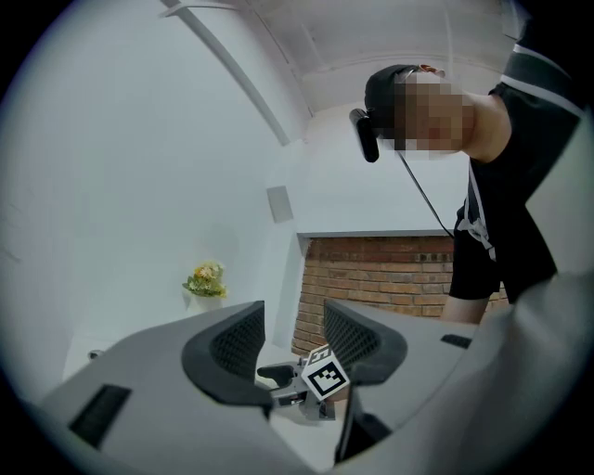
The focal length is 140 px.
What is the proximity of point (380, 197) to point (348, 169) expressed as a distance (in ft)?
1.028

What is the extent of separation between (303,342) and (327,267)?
1.607 ft

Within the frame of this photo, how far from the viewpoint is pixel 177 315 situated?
1.237ft

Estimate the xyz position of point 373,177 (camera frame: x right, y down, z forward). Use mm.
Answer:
(478, -364, 766)

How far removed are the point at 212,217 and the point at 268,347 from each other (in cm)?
66.8

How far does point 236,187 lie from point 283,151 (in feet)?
1.770

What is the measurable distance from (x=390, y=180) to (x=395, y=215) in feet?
0.802

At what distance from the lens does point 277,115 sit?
82.6 cm

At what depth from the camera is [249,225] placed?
28.54 inches

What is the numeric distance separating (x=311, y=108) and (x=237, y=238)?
1.753 m

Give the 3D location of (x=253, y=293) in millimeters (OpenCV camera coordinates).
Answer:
(-233, 317, 727)

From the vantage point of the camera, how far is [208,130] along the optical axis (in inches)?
18.71

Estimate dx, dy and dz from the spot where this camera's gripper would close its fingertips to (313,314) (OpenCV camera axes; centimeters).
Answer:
(9.5, 41.9, 66.4)

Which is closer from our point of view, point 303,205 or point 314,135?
point 303,205

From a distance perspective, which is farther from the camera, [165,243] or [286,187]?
[286,187]

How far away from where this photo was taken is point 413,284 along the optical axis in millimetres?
597

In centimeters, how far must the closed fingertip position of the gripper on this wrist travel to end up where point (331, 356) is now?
18.2

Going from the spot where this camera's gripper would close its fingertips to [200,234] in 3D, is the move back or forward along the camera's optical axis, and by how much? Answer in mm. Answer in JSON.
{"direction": "forward", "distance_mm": 380}

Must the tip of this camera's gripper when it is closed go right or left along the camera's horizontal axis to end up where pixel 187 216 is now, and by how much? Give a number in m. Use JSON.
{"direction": "left", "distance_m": 0.411}

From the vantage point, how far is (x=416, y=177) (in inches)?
25.26

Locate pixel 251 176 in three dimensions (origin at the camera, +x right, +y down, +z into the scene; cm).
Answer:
(-24.8, -33.7, 73.7)

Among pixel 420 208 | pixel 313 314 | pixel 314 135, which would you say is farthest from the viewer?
pixel 314 135

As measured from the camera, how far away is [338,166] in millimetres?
917

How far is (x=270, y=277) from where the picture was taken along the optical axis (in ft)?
2.498

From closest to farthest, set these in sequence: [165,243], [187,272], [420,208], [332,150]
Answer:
1. [165,243]
2. [187,272]
3. [420,208]
4. [332,150]

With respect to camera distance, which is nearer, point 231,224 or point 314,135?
point 231,224

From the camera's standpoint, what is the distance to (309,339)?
2.375 feet
